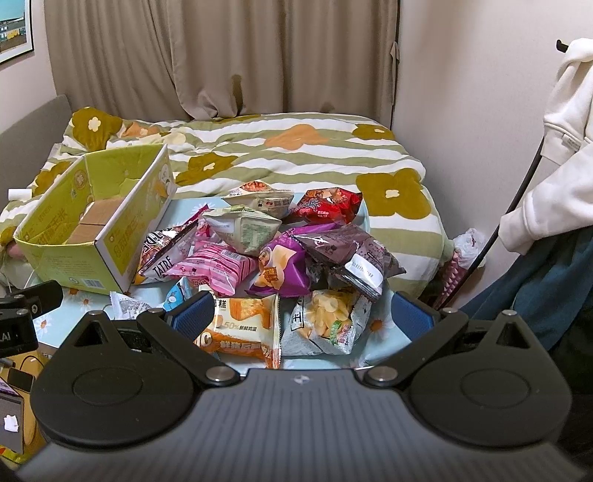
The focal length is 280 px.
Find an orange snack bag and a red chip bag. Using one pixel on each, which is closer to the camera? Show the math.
Orange snack bag: at (244, 327), depth: about 29.8 cm
Red chip bag: at (332, 204), depth: about 43.9 cm
Depths: 29.8 < 43.9
Closer to the camera: orange snack bag
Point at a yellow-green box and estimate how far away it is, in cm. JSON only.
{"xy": [103, 265], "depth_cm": 32.7}
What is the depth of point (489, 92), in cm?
66.4
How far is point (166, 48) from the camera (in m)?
1.143
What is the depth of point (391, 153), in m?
1.066
